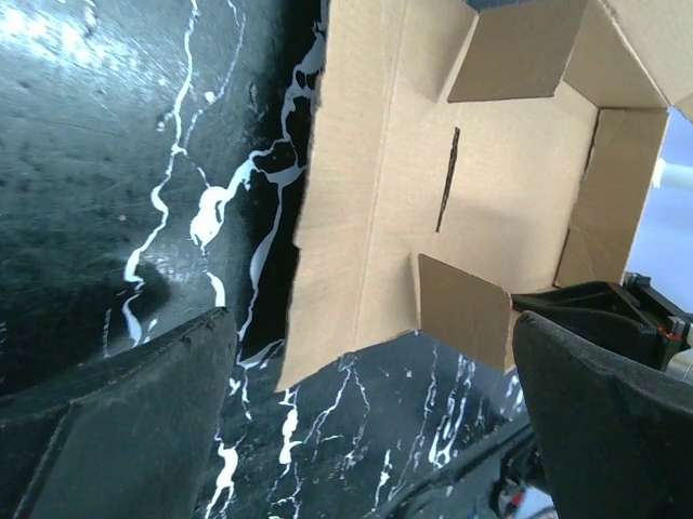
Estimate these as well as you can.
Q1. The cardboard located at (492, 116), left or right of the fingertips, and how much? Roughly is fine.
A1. Measured sideways from the fingers, the position of the cardboard located at (492, 116) is 7cm right.

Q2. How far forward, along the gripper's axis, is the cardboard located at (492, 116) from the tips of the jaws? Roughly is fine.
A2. To be level with the cardboard located at (492, 116), the gripper must still advance 17cm.

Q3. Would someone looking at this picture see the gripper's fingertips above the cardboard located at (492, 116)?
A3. No.

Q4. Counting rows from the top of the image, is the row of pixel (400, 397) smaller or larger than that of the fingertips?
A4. The row number is larger for pixel (400, 397).

